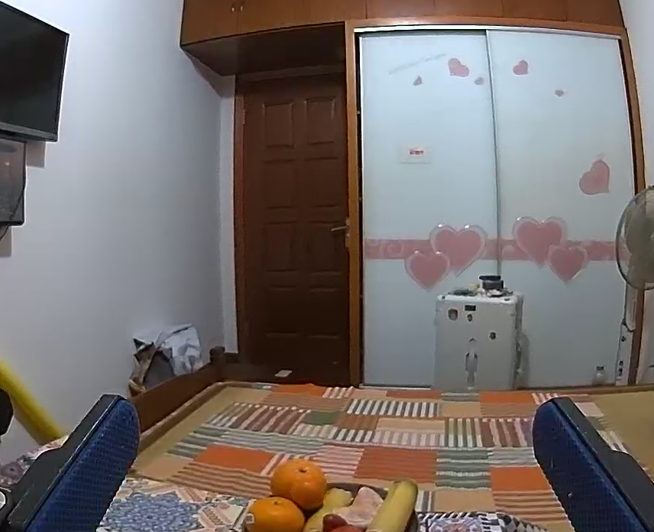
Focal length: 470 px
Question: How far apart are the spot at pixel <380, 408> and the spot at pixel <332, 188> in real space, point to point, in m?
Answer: I get 1.87 m.

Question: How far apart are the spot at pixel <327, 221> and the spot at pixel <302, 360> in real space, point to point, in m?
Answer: I get 0.93 m.

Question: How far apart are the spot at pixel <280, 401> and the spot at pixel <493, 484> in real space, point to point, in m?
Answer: I get 0.77 m.

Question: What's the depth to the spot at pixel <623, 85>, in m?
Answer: Estimated at 2.03 m.

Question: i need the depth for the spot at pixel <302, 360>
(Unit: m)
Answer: The depth is 3.11 m.

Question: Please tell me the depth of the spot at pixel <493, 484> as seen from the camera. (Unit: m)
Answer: The camera is 0.89 m from the spot at pixel <493, 484>.

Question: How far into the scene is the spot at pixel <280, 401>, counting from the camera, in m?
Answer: The depth is 1.47 m.

